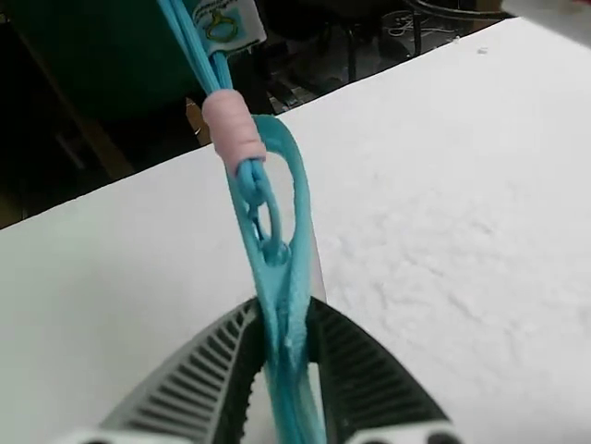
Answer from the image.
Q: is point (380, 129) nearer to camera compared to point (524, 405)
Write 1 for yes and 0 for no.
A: 0
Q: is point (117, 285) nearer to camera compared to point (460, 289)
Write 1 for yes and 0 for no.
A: 0
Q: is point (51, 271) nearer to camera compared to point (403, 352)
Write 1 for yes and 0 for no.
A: 0
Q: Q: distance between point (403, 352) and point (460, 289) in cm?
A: approx. 6.9 cm
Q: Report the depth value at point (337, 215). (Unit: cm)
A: approx. 40.0 cm
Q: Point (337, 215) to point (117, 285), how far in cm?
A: approx. 22.7 cm
